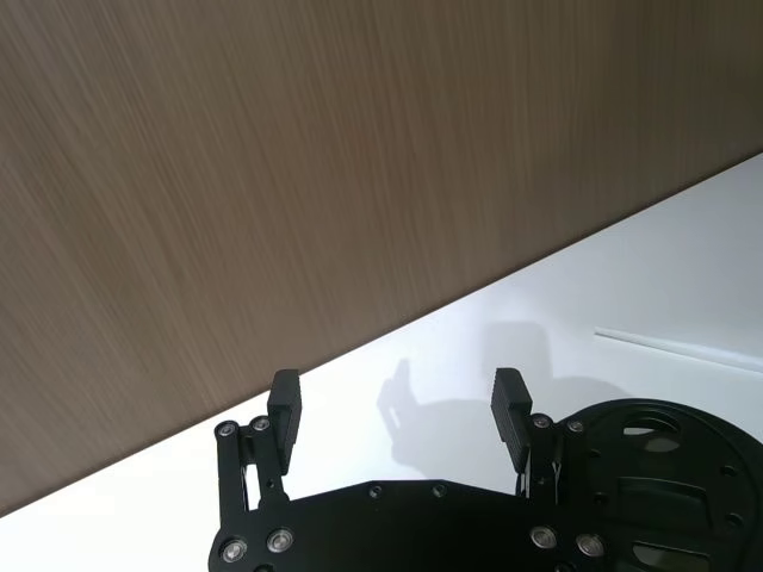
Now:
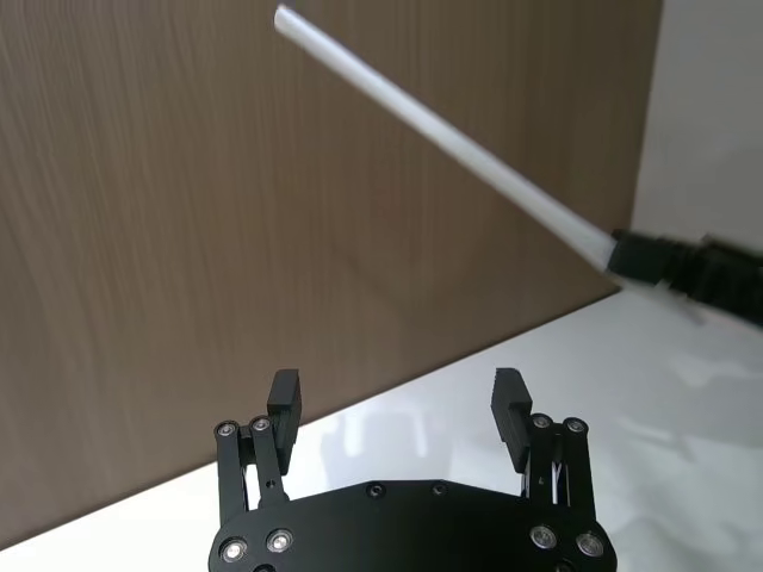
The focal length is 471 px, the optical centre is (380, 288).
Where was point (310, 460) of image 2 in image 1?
[408, 363]
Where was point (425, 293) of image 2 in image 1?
[522, 170]
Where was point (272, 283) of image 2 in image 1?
[341, 174]
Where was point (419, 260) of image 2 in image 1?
[511, 129]
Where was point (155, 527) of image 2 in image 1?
hidden
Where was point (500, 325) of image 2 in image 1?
[620, 201]
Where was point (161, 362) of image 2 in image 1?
[239, 272]
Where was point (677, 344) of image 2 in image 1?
out of view
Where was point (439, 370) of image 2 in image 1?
[547, 258]
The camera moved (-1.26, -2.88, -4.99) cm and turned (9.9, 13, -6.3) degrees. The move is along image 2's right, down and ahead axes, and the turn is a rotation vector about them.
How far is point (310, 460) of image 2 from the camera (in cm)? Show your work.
In image 1: (408, 363)
Lens distortion: small
Without the rotation = (408, 363) rotated by (-9.9, -13, 6.3) degrees = (285, 448)
Parallax in x = 285 - 310 = -25 px
Pixels from centre = 285 - 380 = -95 px
Depth = (focal length · move right - pixels from centre · move ahead) / parallax = (471 · (-1.26) - (-95) · (-4.99)) / (-25) = (-593.46 - 474.05) / (-25) = -1067.51 / (-25) = 42.7 cm
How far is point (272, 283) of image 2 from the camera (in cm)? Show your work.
In image 1: (341, 174)
Lens distortion: small
Without the rotation = (341, 174) rotated by (-9.9, -13, 6.3) degrees = (241, 245)
Parallax in y = 245 - 283 = -38 px
Pixels from centre = 245 - 288 = -43 px
Depth = (focal length · move down - pixels from centre · move ahead) / parallax = (471 · (-2.88) - (-43) · (-4.99)) / (-38) = (-1356.48 - 214.57) / (-38) = -1571.05 / (-38) = 41.3 cm
